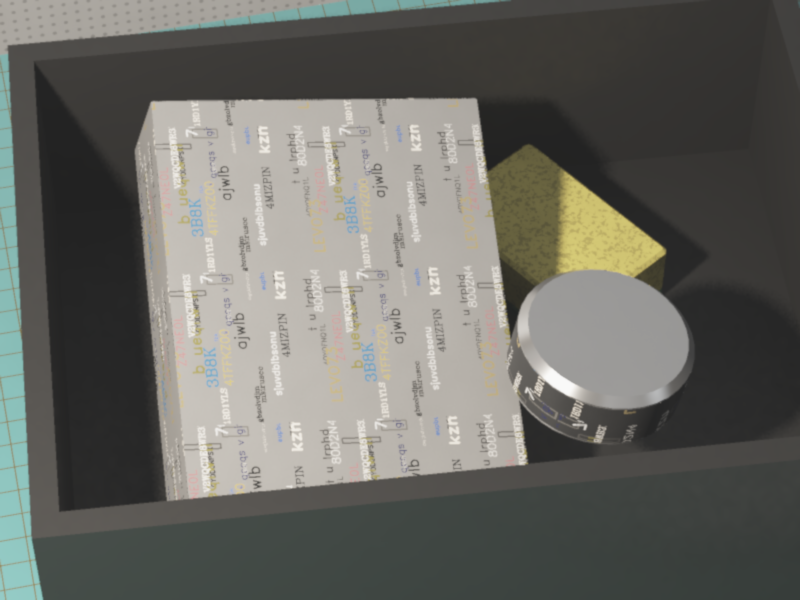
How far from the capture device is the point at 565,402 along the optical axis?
1267 mm

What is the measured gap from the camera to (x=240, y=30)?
1388mm

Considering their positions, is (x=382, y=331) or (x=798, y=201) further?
(x=798, y=201)

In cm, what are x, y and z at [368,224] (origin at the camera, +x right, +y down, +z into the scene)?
(-1.5, -3.6, 132.0)

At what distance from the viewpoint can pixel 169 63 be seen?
4.554 feet

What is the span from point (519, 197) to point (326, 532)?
0.273 meters

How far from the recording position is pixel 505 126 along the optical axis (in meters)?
1.456

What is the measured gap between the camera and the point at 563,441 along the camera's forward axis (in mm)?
1371

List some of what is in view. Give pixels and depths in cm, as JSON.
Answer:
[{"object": "can", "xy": [600, 356], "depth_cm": 127.6}]

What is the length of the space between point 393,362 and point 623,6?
0.236m

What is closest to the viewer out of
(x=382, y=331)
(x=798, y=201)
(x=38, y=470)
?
(x=38, y=470)

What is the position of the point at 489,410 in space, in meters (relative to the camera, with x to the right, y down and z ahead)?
(0.042, 0.052, 1.299)

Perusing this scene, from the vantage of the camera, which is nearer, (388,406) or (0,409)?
(388,406)

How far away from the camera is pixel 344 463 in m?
1.272

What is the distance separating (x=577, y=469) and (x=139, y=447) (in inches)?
10.14

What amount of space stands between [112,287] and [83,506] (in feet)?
0.454

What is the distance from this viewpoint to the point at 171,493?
50.90 inches

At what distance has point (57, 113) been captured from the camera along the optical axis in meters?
1.406
